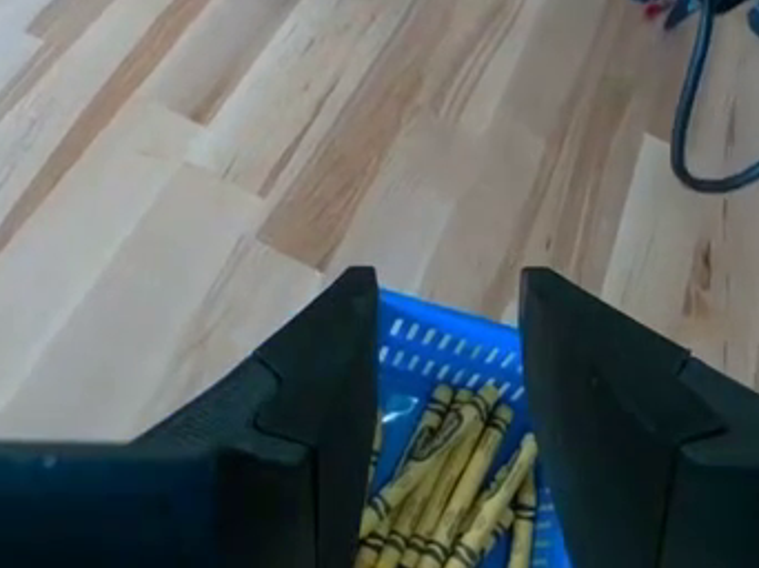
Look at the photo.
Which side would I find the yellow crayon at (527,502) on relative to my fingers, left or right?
Right
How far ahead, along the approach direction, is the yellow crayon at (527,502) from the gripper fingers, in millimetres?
143 mm
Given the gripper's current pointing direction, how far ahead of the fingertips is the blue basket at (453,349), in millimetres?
166 mm
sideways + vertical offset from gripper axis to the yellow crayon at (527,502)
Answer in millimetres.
Right by 47 mm, down by 178 mm
